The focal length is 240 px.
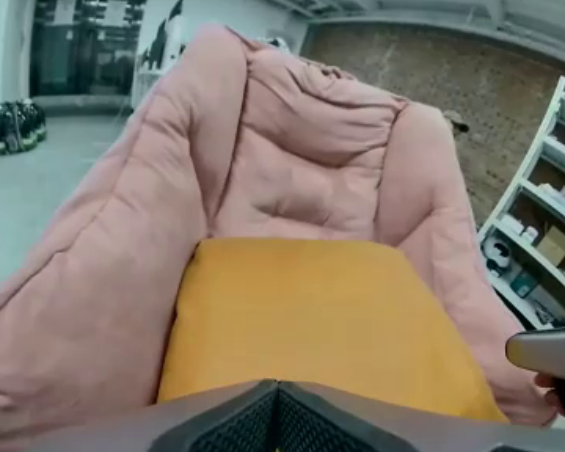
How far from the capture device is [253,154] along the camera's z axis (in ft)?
1.559

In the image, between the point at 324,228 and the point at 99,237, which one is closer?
the point at 99,237

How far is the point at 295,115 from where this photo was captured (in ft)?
1.582

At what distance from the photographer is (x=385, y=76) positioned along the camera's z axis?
3240 millimetres

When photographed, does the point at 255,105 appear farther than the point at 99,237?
Yes

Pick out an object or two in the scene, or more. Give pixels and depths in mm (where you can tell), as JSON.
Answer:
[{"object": "pink beanbag chair", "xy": [287, 149], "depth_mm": 505}, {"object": "flat orange cushion", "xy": [311, 320]}]

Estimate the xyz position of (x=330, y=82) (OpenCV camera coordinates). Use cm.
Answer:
(10.6, -32.3, 50.0)

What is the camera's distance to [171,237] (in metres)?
0.256

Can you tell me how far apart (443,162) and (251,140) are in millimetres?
406

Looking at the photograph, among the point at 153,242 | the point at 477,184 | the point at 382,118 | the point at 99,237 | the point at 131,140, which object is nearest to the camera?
the point at 99,237

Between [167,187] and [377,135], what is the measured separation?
1.532ft

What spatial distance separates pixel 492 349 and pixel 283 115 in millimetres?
541

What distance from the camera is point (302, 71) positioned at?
485 mm

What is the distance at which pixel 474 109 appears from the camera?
2272mm

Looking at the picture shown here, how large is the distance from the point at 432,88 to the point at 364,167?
10.705 ft

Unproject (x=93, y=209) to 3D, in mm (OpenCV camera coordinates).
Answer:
(-180, -22, 193)

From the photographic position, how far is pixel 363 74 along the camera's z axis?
356.0 cm

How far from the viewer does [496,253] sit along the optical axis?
1824 millimetres
